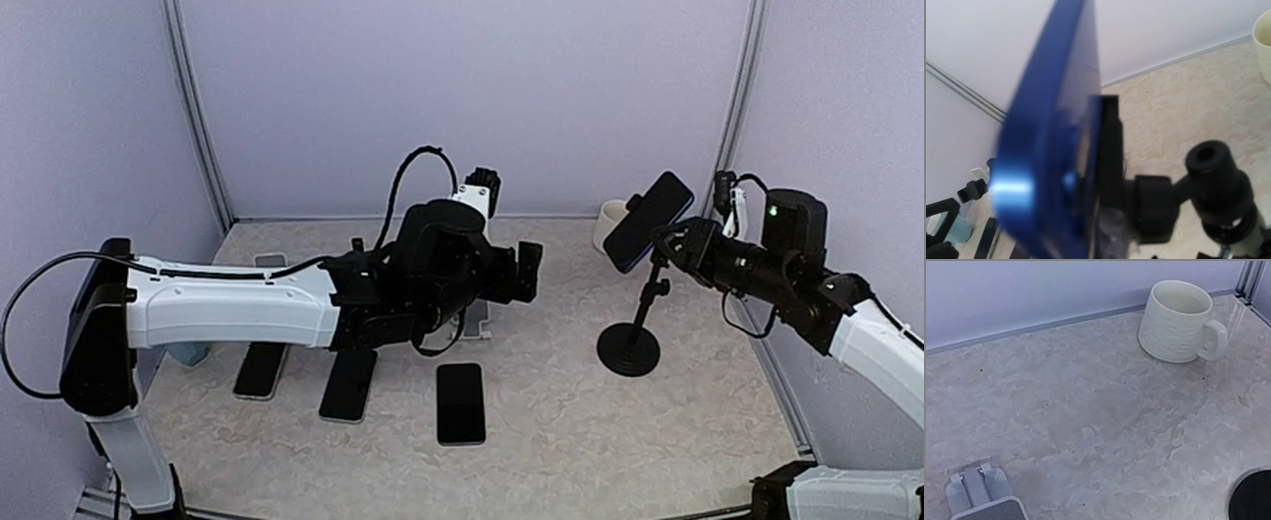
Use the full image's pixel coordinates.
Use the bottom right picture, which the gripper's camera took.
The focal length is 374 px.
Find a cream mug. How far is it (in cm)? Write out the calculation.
Location: (1180, 321)
Opposite edges: (1143, 311), (1229, 339)
Span in pixels = sqrt((1229 - 1143)**2 + (339 - 311)**2) = 90 px
Actual span ~ 12.4 cm
Depth = focal length * actual span / span in pixels = 374 * 12.4 / 90 = 51.5 cm
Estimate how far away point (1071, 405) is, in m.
0.45
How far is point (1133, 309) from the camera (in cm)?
64.4
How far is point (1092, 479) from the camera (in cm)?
38.0
